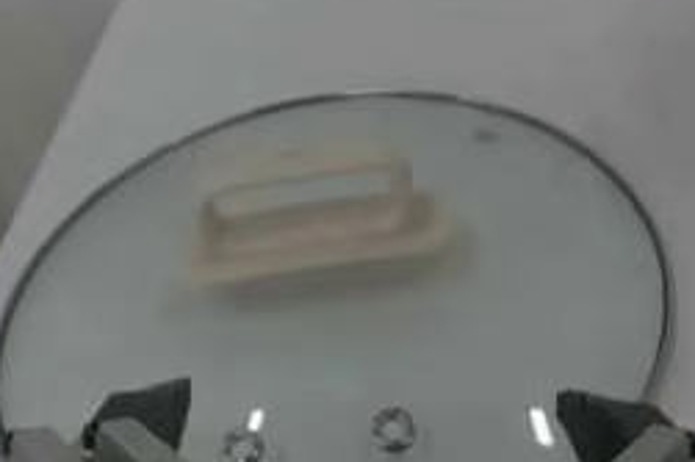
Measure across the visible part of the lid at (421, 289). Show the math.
Actual size ~ 28.3 cm
Endpoints: (17, 289), (671, 289)
Apparent size = 671 - 17 = 654 px
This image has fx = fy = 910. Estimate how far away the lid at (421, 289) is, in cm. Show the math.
Distance from the camera = focal length * actual size / apparent size = 910 * 28.3 / 654 = 39.4 cm
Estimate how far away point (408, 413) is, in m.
0.315
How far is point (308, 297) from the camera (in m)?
0.381
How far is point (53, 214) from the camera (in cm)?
46.1
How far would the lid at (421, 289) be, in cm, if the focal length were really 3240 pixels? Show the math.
Distance from the camera = focal length * actual size / apparent size = 3240 * 28.3 / 654 = 140.2 cm
